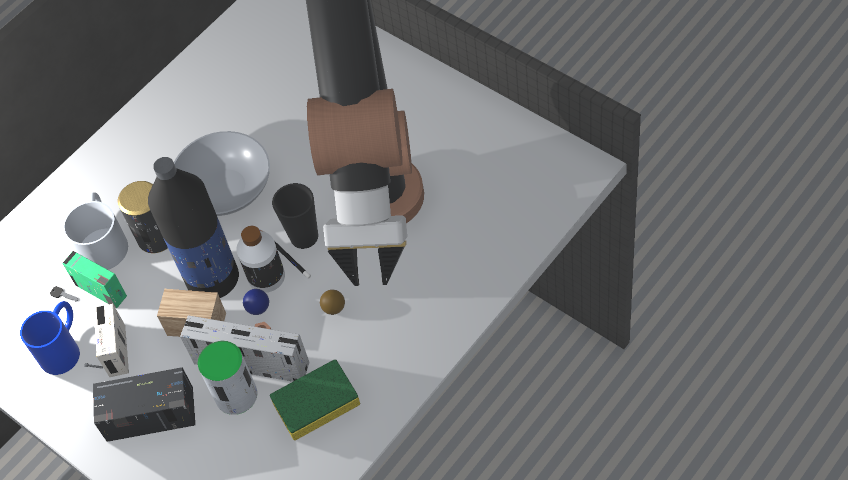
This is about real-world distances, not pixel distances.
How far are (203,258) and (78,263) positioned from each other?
0.225 m

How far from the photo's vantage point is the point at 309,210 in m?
2.203

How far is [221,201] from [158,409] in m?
0.421

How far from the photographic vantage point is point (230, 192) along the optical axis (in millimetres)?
2361

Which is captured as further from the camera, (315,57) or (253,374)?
(253,374)

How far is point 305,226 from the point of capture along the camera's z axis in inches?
87.77

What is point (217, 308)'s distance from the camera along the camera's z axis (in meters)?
2.190

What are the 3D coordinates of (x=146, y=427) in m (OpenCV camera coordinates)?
(-0.418, 0.283, 2.115)

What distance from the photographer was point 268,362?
2.120 metres

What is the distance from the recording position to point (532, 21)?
3.341 m

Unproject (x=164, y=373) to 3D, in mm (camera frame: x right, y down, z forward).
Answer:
(-390, 201, 2112)

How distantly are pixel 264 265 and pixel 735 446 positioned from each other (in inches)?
41.69

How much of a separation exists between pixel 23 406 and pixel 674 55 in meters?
1.742

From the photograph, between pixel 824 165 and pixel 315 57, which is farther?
pixel 824 165

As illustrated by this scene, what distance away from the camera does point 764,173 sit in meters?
3.042

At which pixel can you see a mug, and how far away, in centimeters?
(51, 339), 223.3 centimeters

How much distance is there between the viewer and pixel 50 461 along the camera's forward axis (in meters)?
2.837

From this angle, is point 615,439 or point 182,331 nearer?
point 182,331
